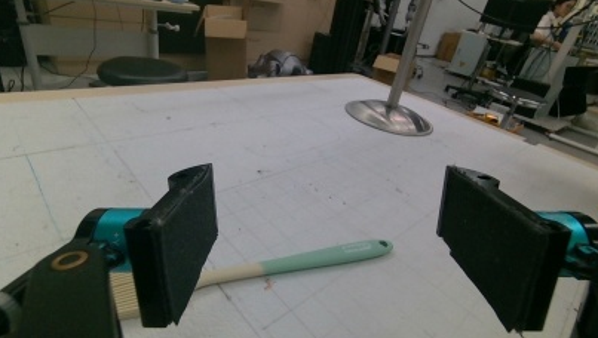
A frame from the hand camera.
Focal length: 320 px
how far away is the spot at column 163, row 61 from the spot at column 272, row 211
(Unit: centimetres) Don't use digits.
one hundred thirty centimetres
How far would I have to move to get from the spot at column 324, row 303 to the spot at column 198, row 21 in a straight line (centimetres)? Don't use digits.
two hundred seventy centimetres
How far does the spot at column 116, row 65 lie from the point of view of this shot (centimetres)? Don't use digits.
one hundred twenty centimetres
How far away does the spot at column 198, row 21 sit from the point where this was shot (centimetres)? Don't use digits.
two hundred forty-seven centimetres
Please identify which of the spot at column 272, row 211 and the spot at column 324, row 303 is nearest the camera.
the spot at column 324, row 303
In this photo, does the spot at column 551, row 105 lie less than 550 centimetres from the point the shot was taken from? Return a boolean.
true
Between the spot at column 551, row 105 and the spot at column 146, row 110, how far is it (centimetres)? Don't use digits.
four hundred eighteen centimetres
